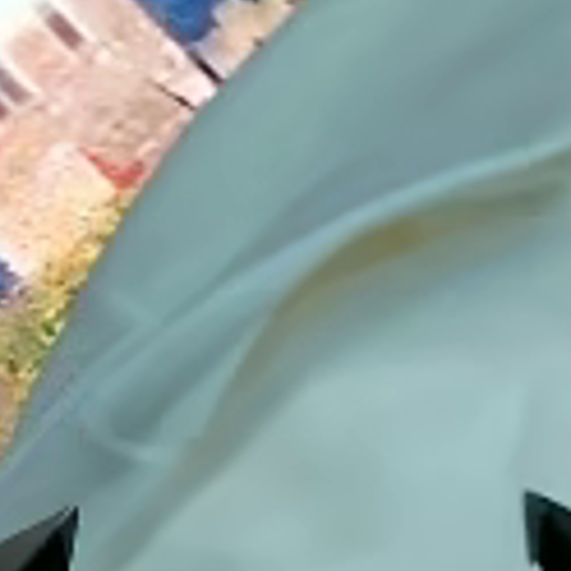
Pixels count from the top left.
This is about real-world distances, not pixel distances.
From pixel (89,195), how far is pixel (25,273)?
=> 1.1 inches
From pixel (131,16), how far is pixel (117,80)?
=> 0.7 inches
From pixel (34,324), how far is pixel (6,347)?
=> 0.4 inches
